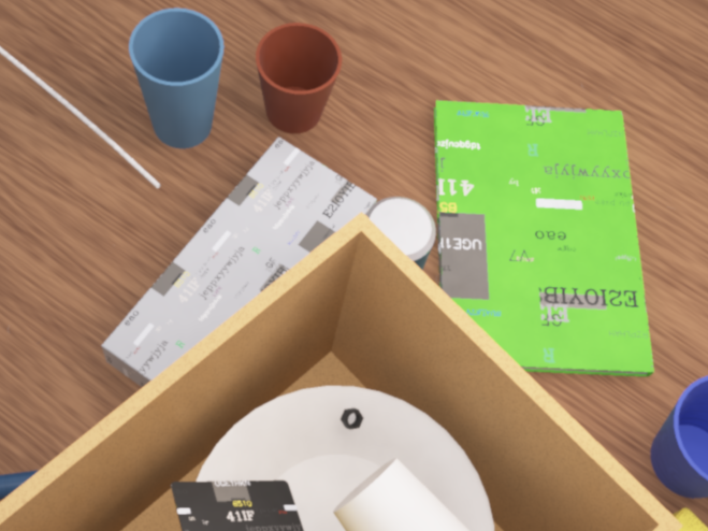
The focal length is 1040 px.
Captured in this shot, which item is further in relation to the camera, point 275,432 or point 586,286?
point 586,286

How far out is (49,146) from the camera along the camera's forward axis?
0.896m

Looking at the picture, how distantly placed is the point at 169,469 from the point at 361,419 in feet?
0.476

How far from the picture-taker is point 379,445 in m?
0.710

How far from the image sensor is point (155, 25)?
0.837m

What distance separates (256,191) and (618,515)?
39.2 cm

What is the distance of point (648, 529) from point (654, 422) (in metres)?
0.258

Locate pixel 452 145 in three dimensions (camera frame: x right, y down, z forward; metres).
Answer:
(0.087, -0.106, 0.925)

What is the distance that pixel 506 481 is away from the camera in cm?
72.5

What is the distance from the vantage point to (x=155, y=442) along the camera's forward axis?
655 millimetres

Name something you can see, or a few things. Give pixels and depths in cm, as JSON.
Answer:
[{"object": "book", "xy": [543, 234], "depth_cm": 89.7}, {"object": "nut", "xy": [356, 421], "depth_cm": 70.6}, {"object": "cup", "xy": [176, 59], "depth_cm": 88.1}]

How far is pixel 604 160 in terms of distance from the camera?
0.935 m

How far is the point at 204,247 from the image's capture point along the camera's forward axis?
0.829 m

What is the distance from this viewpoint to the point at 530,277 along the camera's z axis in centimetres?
87.8

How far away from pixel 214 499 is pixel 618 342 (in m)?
0.376

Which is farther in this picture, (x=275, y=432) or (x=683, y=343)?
(x=683, y=343)

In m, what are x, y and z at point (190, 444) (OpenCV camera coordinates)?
(-0.115, 0.126, 0.727)
